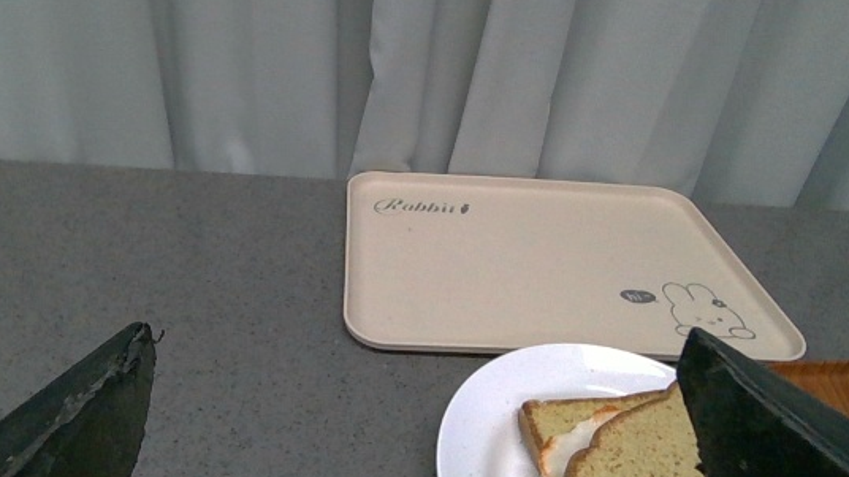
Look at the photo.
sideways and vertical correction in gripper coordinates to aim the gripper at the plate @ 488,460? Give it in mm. 74 right; 251 down
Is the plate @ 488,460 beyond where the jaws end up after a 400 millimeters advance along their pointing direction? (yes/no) no
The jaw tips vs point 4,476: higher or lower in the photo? higher
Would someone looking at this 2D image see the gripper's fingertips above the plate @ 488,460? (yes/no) yes
